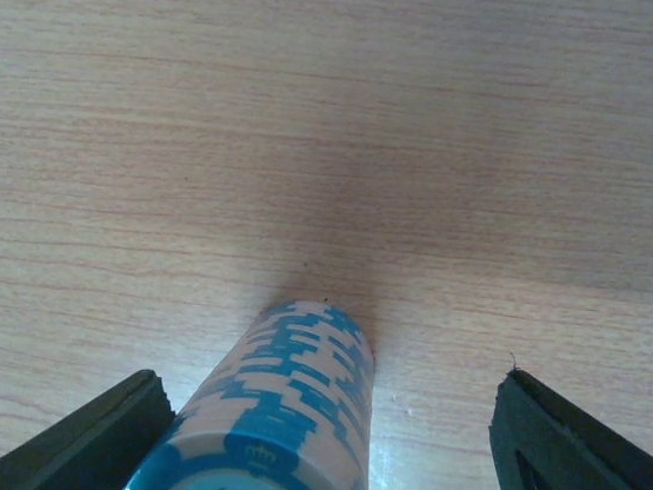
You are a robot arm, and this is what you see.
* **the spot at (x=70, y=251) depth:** 14 centimeters
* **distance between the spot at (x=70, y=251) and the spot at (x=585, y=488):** 14 centimeters
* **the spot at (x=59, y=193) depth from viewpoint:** 14 centimeters
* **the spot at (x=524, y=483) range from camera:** 8 centimeters
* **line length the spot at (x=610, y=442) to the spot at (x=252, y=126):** 11 centimeters
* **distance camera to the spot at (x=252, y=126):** 13 centimeters
